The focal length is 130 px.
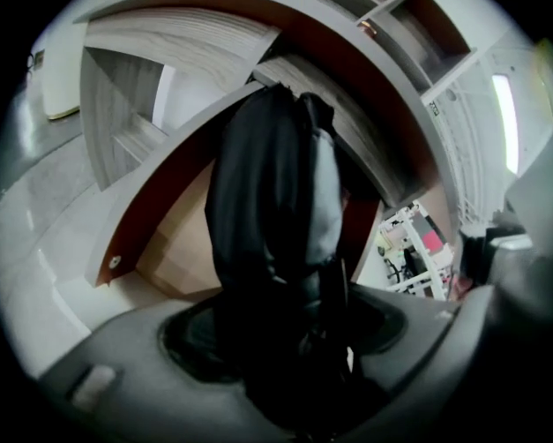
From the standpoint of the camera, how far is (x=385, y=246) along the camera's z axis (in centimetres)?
259.1

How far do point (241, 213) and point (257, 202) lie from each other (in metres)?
0.012

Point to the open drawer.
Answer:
[163, 251]

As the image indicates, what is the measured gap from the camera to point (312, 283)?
0.084 meters

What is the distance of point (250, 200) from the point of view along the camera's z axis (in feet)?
0.262

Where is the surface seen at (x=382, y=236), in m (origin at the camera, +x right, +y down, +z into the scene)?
(2.494, 0.371, 2.614)

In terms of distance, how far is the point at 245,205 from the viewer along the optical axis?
0.080 meters

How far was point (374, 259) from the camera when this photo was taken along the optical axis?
227.0 centimetres

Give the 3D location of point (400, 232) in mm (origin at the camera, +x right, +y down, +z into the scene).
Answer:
(3129, 285, 2584)

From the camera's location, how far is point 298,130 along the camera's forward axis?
0.075 m

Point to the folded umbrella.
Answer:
(269, 198)

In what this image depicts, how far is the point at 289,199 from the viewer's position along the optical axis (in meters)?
0.079

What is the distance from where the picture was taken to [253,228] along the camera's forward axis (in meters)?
0.081
